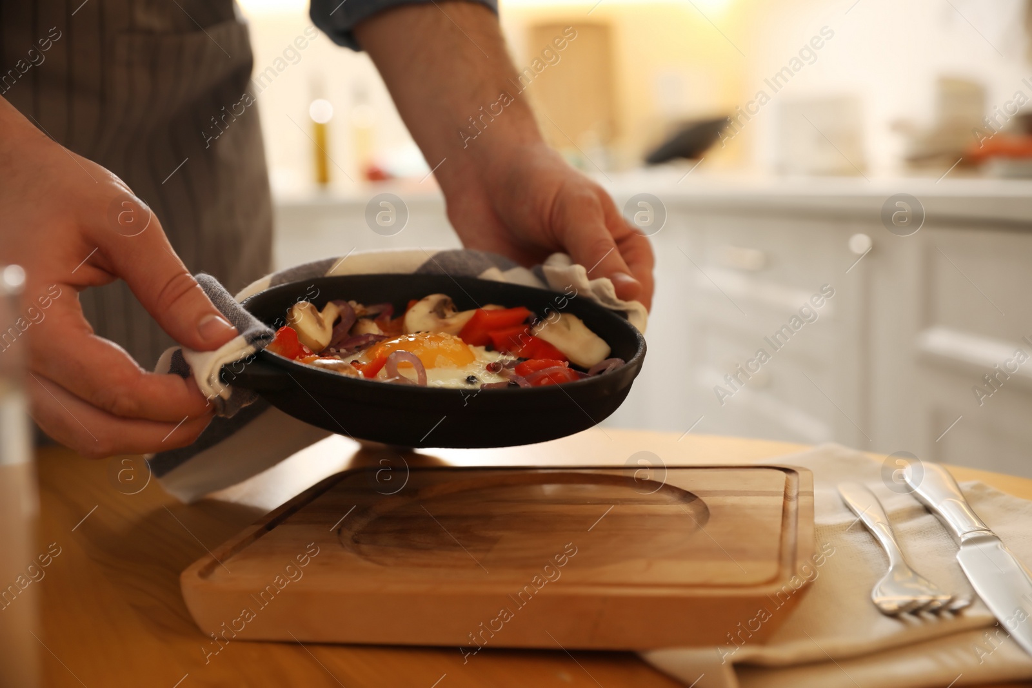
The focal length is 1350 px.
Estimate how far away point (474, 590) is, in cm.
58.8
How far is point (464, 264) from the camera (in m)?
0.76
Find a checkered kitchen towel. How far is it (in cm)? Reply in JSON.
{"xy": [284, 434], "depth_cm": 75.7}
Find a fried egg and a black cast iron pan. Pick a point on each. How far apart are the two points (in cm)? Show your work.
Fried egg: pixel (438, 359), depth ≈ 70.2 cm
Black cast iron pan: pixel (438, 404), depth ≈ 61.0 cm
Gap in the image plane ≈ 2.0 cm
Depth gap = 70.2 − 61.0 = 9.2 cm
Total distance = √(gap in the image plane² + depth gap²) = √(2.0² + 9.2²) = 9.4 cm
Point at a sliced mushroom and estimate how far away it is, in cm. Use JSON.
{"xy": [573, 340], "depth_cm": 72.7}
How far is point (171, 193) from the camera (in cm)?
93.8
